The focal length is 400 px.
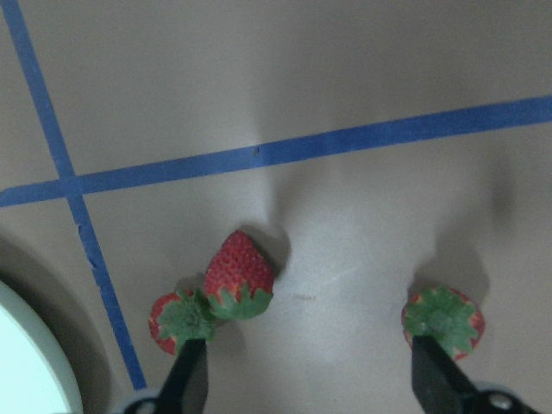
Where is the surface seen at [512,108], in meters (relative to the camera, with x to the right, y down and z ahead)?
(0.089, -0.038, 0.151)

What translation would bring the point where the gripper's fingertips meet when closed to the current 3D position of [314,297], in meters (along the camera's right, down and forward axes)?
(0.006, -0.014, 0.034)

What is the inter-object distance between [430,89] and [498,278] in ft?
0.28

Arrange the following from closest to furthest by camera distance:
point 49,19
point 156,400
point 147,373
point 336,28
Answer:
point 156,400 → point 336,28 → point 49,19 → point 147,373

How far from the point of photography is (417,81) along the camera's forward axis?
0.508 feet

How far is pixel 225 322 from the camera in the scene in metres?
0.21

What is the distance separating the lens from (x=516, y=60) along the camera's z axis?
14.6cm

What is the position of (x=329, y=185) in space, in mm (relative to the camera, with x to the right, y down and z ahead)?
(23, -10, 175)

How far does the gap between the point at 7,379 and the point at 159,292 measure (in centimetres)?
12.9

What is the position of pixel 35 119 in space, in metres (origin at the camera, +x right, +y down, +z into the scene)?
(-0.118, -0.044, 0.195)

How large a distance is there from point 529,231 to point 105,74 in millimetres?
195

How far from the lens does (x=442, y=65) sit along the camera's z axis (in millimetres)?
151

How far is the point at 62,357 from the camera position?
21.9cm

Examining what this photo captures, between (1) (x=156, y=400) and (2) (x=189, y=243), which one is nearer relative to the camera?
(1) (x=156, y=400)

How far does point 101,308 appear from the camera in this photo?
8.81 inches

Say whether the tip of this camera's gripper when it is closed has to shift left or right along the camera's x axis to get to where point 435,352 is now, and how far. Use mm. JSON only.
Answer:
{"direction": "right", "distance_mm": 41}

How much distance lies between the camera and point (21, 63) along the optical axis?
0.614 ft

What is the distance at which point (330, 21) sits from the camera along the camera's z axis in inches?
6.07

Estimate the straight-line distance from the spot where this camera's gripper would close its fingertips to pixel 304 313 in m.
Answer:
0.04

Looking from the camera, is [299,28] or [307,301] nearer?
[299,28]

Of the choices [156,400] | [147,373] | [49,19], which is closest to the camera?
[156,400]

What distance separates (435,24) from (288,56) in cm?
5.6

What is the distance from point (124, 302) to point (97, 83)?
115mm

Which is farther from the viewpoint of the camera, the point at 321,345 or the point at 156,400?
the point at 321,345

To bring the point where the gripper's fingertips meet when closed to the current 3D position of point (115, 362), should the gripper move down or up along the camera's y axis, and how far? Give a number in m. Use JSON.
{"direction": "down", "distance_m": 0.033}

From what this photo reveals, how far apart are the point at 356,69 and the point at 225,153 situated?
0.07m

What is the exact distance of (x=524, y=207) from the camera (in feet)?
0.53
